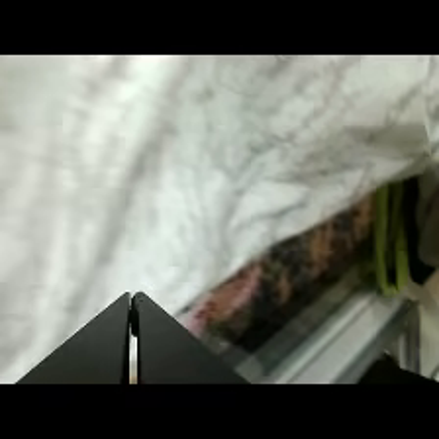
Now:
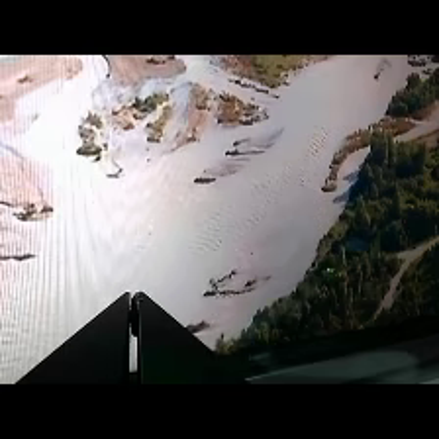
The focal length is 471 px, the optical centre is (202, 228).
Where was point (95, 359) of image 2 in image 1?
on the gripper
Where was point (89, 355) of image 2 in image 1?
on the gripper
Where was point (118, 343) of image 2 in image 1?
on the gripper
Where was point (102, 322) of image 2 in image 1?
on the gripper
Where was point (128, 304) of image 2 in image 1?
on the gripper
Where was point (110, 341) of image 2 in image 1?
on the gripper
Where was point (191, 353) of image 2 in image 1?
on the gripper
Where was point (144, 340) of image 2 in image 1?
on the gripper
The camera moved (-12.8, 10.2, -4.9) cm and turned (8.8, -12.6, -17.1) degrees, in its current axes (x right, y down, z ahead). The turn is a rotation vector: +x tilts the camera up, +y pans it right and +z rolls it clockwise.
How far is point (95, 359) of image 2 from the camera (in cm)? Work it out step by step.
Same point in image 1: it moves with the camera, so can't triangulate
Estimated depth ≈ 10.9 cm
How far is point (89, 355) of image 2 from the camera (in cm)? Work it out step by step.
Same point in image 1: it moves with the camera, so can't triangulate
Estimated depth ≈ 11.1 cm
